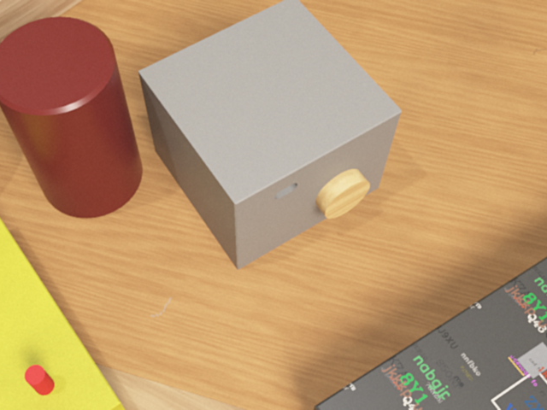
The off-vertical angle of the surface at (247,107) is 90°.
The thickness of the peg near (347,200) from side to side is 21 mm.
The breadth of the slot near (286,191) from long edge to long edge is 5 mm.
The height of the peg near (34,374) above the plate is 14 mm.
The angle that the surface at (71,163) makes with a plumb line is 0°.
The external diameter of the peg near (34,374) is 7 mm.
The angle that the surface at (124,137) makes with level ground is 90°.
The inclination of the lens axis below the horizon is 61°.
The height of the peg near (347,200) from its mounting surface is 7 mm.
